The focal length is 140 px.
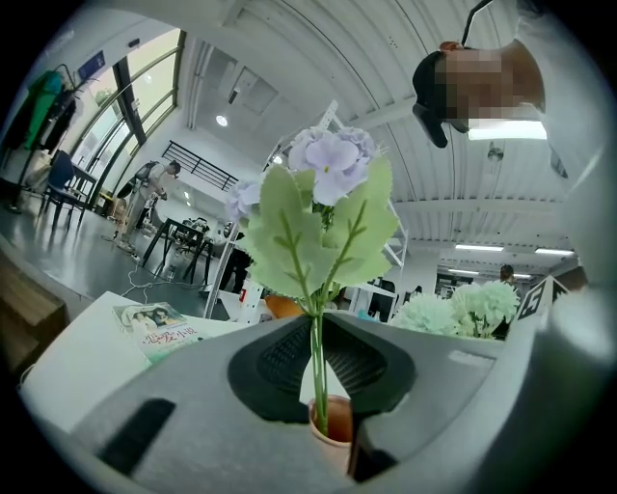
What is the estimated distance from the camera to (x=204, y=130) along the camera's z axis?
12.519 feet

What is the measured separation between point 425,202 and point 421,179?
58.3cm

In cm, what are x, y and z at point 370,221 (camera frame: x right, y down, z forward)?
(3.9, -1.6, 9.3)

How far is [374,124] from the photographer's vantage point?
1.311m

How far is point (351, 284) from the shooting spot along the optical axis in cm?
10.1

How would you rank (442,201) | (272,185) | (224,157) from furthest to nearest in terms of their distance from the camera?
(224,157) → (442,201) → (272,185)

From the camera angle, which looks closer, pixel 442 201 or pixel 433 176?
pixel 433 176

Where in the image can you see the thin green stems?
(317,371)

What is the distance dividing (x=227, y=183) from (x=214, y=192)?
60.3 centimetres

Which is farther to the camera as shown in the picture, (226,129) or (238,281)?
(226,129)

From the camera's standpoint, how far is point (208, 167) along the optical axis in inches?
169.06

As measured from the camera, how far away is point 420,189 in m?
2.145

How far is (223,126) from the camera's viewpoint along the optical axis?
3780 mm

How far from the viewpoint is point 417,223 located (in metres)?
3.127

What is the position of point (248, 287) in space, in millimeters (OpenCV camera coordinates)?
(-221, 143, 466)

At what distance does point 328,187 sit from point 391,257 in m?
1.629

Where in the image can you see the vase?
(332, 428)

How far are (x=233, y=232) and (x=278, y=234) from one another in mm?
976

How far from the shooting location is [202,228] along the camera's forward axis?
202.8cm
